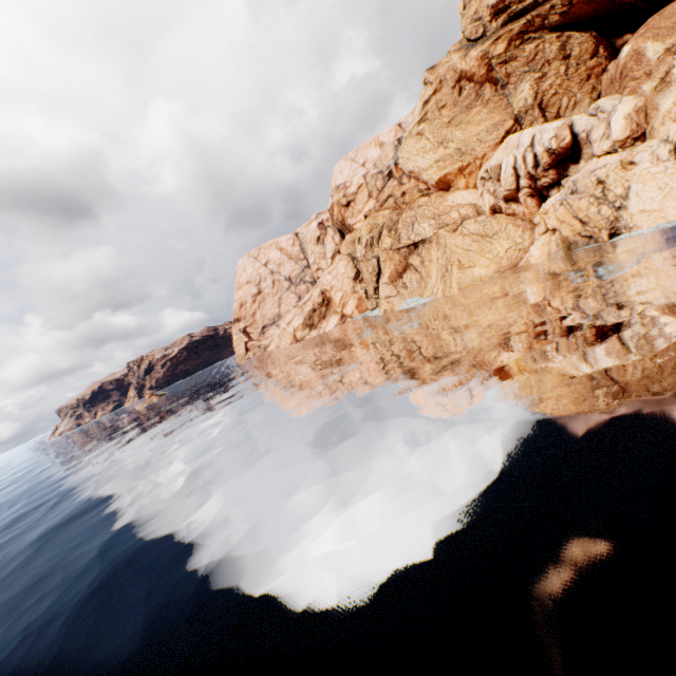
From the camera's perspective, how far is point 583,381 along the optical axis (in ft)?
36.6

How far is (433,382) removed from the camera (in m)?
16.7

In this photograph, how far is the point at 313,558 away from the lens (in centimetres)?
895

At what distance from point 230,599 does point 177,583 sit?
2837 mm

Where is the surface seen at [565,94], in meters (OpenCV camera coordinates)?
(25.00, -26.74, 37.12)

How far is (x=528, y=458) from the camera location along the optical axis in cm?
889

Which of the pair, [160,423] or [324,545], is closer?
[324,545]

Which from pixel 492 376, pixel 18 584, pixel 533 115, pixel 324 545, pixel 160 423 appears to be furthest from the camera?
pixel 160 423

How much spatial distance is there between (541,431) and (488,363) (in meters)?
6.53

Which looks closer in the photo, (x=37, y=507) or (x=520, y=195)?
(x=37, y=507)

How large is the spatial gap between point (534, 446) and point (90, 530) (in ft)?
73.2

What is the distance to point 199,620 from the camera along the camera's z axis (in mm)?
8617

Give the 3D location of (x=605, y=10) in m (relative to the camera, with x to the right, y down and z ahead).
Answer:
(26.36, -32.29, 33.28)

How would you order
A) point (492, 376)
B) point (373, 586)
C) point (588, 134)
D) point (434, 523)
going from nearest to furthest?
1. point (373, 586)
2. point (434, 523)
3. point (492, 376)
4. point (588, 134)

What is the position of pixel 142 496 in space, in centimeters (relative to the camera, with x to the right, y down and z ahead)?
(-1158, 939, 1997)

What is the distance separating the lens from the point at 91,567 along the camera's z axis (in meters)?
14.1

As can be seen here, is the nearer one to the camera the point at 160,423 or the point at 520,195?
the point at 520,195

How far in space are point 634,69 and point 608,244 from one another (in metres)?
15.1

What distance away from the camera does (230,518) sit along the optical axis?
1293 cm

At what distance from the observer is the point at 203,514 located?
557 inches

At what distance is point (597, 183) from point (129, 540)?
41614 mm

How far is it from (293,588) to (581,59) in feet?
167

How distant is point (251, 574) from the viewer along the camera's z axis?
940cm
